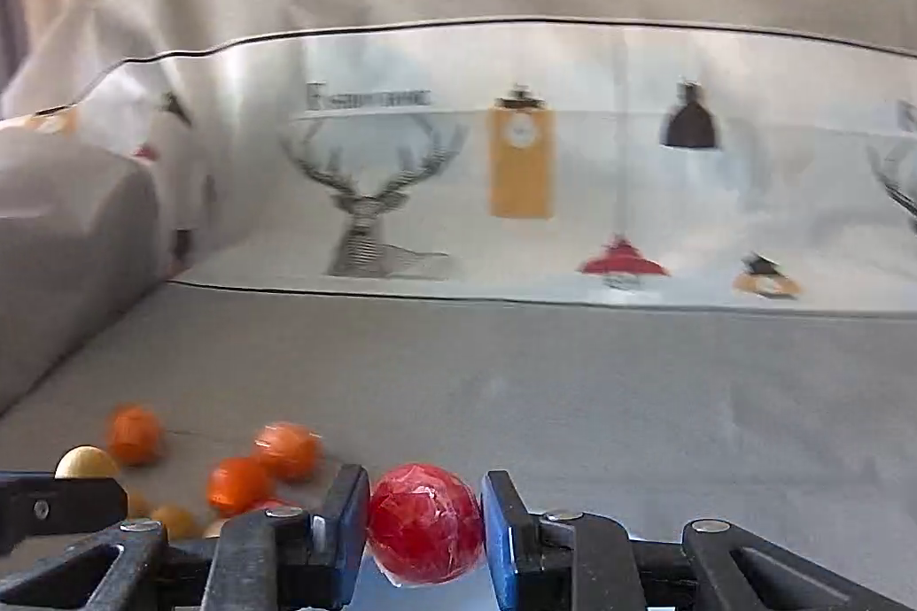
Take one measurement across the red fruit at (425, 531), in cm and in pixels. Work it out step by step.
Real size ≈ 2.6 cm
Edge pixels: (425, 464), (425, 583)
Apparent size = 583 − 464 = 119 px
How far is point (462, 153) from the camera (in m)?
0.638
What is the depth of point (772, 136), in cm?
55.6
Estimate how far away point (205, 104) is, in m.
0.661
